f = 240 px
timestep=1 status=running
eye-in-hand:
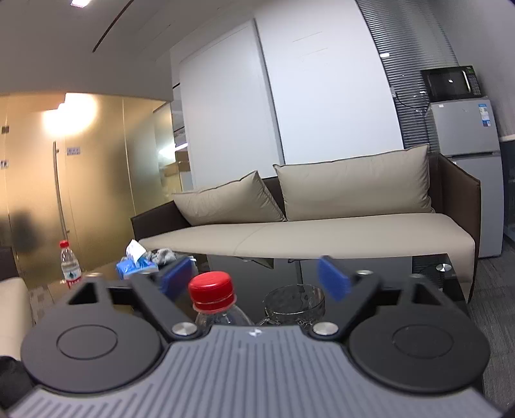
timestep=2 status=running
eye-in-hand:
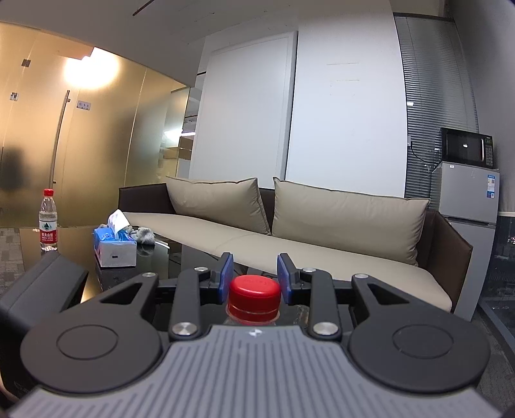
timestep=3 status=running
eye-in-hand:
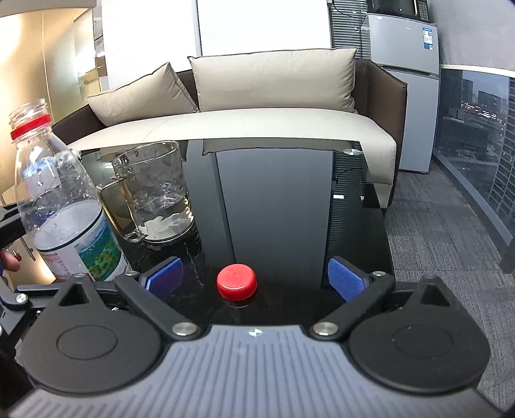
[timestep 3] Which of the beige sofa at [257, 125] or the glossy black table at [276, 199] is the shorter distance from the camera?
glossy black table

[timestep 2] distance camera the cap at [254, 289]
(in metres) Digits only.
0.12

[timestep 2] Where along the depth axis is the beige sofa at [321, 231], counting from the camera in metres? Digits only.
1.36

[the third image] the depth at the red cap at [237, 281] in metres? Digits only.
0.19

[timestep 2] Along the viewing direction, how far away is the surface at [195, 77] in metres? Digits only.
3.72

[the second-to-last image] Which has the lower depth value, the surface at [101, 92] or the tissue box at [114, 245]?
tissue box at [114, 245]

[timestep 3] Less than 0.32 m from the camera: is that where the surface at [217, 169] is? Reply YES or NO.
NO

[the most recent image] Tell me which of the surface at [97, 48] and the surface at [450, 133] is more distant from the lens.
surface at [97, 48]

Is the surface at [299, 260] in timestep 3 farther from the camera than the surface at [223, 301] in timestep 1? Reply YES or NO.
YES

